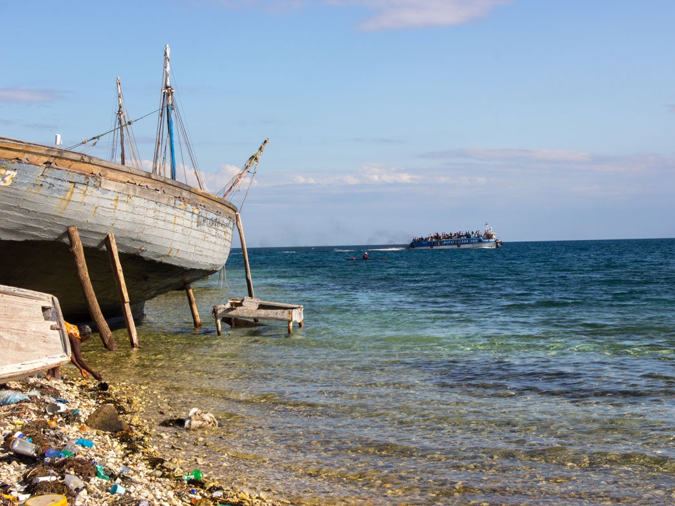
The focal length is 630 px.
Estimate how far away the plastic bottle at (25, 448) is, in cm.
631.6
